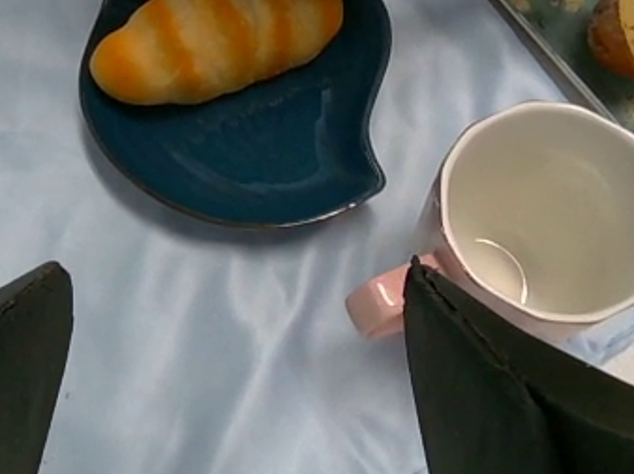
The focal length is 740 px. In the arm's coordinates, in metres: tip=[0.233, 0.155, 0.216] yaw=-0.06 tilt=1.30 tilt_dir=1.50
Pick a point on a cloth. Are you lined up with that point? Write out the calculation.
Cloth: pixel (233, 431)
Going straight down, the gripper lands at: (245, 412)
Offset right in the picture ≈ -0.005 m
Offset up in the picture ≈ -0.008 m
Picture right, in the arm's axes = (cos(yaw), sin(yaw)) = (cos(-0.06), sin(-0.06)) = (0.998, -0.060)
Picture up, in the arm's axes = (-sin(yaw), cos(yaw)) = (0.060, 0.998)
Move = offset right × picture right + offset up × picture up = -0.005 × (0.998, -0.060) + (-0.008) × (0.060, 0.998) = (-0.005, -0.008) m
Target = tip + move = (0.233, 0.155) + (-0.005, -0.008) = (0.228, 0.147) m
Distance to move = √((-0.005)² + (-0.008)²) = 0.009 m
Lined up (within 0.02 m)? 0.009 < 0.02, so yes
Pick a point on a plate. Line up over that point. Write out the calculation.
Plate: pixel (274, 152)
Going straight down, the gripper lands at: (245, 412)
Offset right in the picture ≈ 0.012 m
Offset up in the picture ≈ 0.120 m
Picture right, in the arm's axes = (cos(yaw), sin(yaw)) = (cos(-0.06), sin(-0.06)) = (0.998, -0.060)
Picture up, in the arm's axes = (-sin(yaw), cos(yaw)) = (0.060, 0.998)
Move = offset right × picture right + offset up × picture up = 0.012 × (0.998, -0.060) + 0.120 × (0.060, 0.998) = (0.019, 0.119) m
Target = tip + move = (0.233, 0.155) + (0.019, 0.119) = (0.252, 0.274) m
Distance to move = √(0.019² + 0.119²) = 0.121 m
Lined up before moving (within 0.02 m)? 0.121 ≥ 0.02, so no
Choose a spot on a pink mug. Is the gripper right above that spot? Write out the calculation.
Pink mug: pixel (550, 216)
Going straight down, the gripper lands at: (245, 412)
Offset right in the picture ≈ 0.127 m
Offset up in the picture ≈ 0.073 m
Picture right, in the arm's axes = (cos(yaw), sin(yaw)) = (cos(-0.06), sin(-0.06)) = (0.998, -0.060)
Picture up, in the arm's axes = (-sin(yaw), cos(yaw)) = (0.060, 0.998)
Move = offset right × picture right + offset up × picture up = 0.127 × (0.998, -0.060) + 0.073 × (0.060, 0.998) = (0.131, 0.065) m
Target = tip + move = (0.233, 0.155) + (0.131, 0.065) = (0.364, 0.220) m
Distance to move = √(0.131² + 0.065²) = 0.146 m
Lined up (within 0.02 m)? 0.146 ≥ 0.02, so no
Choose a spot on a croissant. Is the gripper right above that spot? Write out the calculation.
Croissant: pixel (220, 30)
Going straight down, the gripper lands at: (245, 412)
Offset right in the picture ≈ -0.014 m
Offset up in the picture ≈ 0.172 m
Picture right, in the arm's axes = (cos(yaw), sin(yaw)) = (cos(-0.06), sin(-0.06)) = (0.998, -0.060)
Picture up, in the arm's axes = (-sin(yaw), cos(yaw)) = (0.060, 0.998)
Move = offset right × picture right + offset up × picture up = -0.014 × (0.998, -0.060) + 0.172 × (0.060, 0.998) = (-0.004, 0.172) m
Target = tip + move = (0.233, 0.155) + (-0.004, 0.172) = (0.229, 0.327) m
Distance to move = √((-0.004)² + 0.172²) = 0.172 m
Lined up (within 0.02 m)? 0.172 ≥ 0.02, so no
